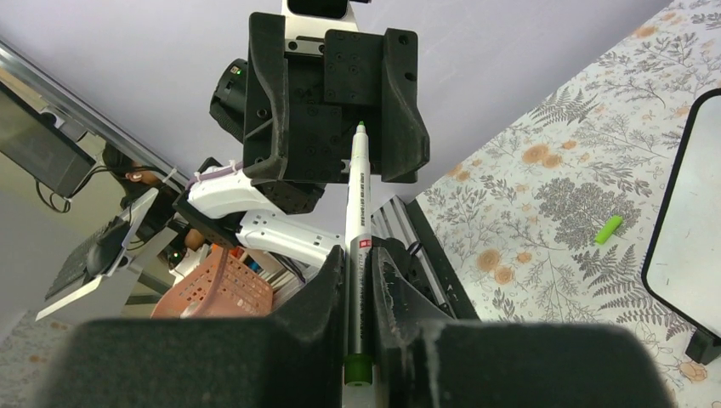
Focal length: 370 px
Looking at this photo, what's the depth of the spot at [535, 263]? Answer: ~0.513 m
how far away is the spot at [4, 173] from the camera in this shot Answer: ~1.871 m
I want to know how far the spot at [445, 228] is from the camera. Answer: ~0.674 m
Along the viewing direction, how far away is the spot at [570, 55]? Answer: ~0.736 m
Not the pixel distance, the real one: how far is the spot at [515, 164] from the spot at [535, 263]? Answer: ~0.219 m
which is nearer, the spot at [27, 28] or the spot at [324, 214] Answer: The spot at [27, 28]
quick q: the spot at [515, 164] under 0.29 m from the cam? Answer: No
